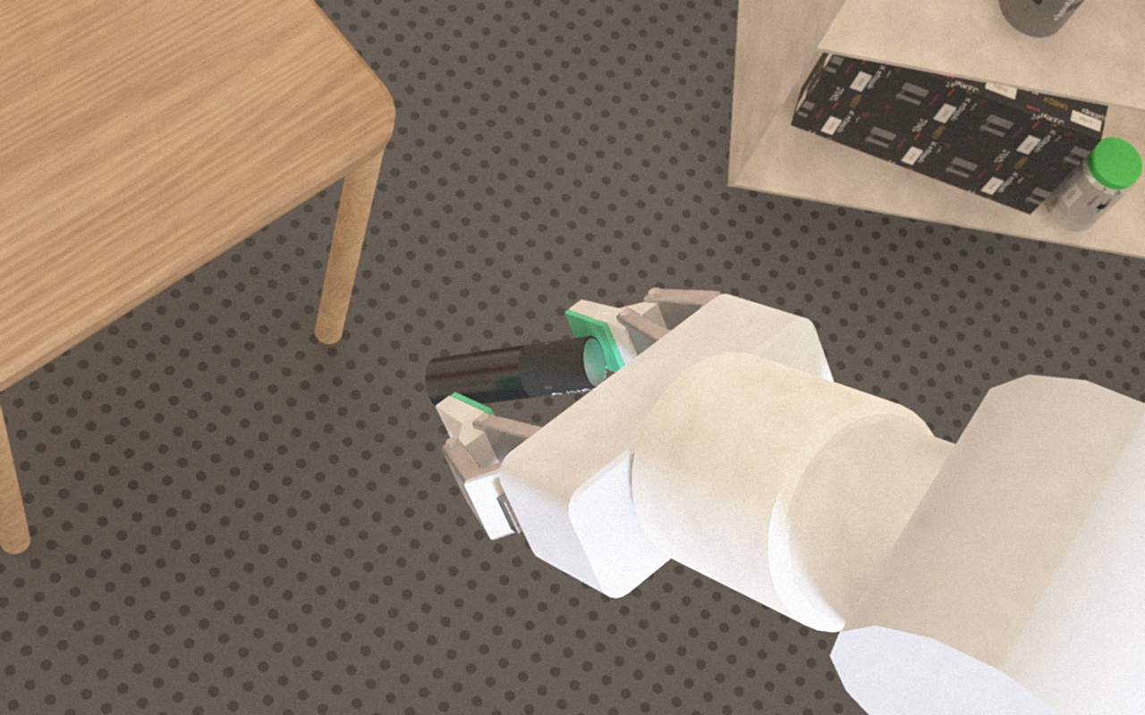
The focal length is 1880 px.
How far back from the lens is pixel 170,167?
Somewhere near 1502 millimeters.
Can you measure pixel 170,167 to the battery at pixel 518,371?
Close to 847 millimeters.
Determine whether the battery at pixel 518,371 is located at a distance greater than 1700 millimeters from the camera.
No.
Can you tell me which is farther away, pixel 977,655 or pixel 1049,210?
Pixel 1049,210 lies farther out.
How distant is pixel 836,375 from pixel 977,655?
They're about 1610 millimeters apart.
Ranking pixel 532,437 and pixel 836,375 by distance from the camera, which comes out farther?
pixel 836,375
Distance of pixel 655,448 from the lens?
About 608 millimeters from the camera.
